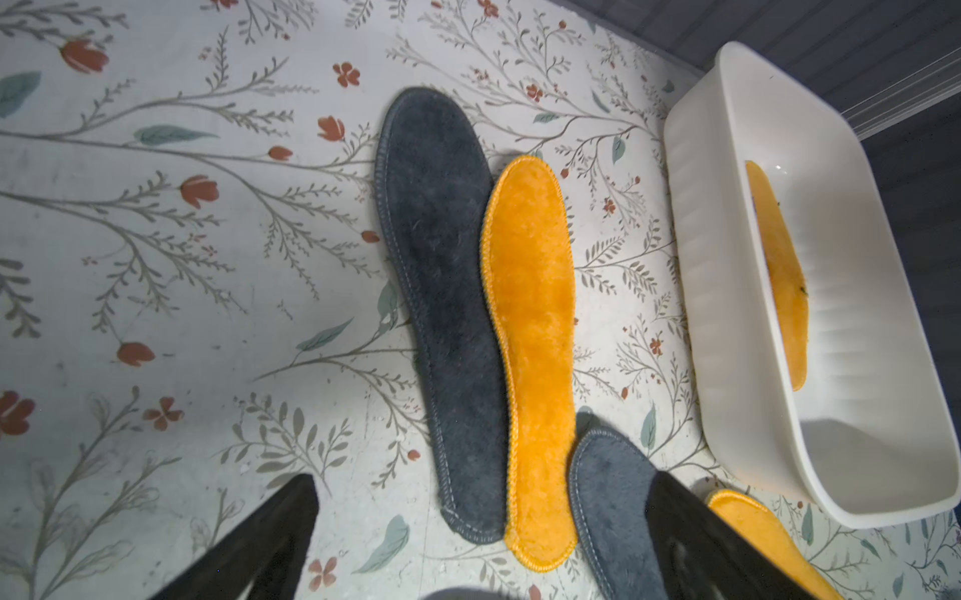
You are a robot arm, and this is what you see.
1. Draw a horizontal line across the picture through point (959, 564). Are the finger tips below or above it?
above
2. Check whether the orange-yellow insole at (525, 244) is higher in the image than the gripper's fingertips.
yes
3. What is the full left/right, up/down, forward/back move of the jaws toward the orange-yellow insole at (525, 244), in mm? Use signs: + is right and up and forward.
(30, 17, 152)
